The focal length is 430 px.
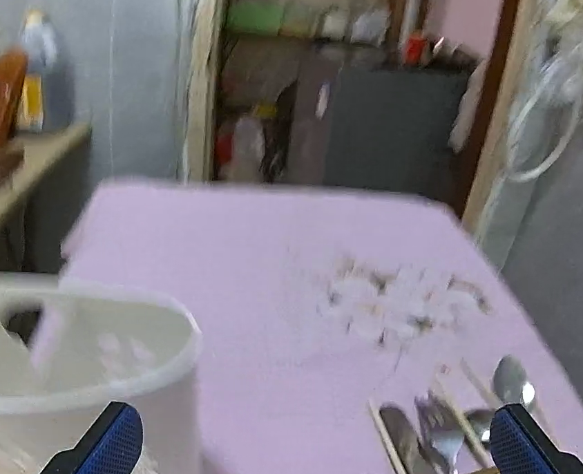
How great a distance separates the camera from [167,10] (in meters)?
0.724

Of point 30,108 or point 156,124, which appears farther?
point 156,124

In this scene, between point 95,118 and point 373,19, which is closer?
point 95,118

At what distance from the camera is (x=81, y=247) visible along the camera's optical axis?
42.3 cm

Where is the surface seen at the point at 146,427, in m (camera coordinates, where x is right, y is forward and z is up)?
(-0.059, 0.150, -0.074)

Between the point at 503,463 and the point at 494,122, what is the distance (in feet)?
3.372

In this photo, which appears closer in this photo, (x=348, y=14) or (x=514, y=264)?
(x=514, y=264)

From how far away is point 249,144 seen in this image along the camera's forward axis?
1.794 meters

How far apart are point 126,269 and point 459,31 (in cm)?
155.9

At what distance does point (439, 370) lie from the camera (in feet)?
1.070

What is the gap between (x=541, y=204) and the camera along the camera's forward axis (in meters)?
0.942

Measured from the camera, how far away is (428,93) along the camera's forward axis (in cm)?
123.5

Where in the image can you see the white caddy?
(46, 392)

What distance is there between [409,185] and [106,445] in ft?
4.564

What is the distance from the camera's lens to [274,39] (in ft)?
6.354

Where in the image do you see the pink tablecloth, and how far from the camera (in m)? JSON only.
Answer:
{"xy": [267, 356], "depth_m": 0.326}

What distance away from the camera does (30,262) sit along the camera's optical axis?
3.027 ft

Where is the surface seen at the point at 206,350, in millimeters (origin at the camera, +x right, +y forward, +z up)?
(-68, 325, -89)

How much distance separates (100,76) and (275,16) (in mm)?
1273
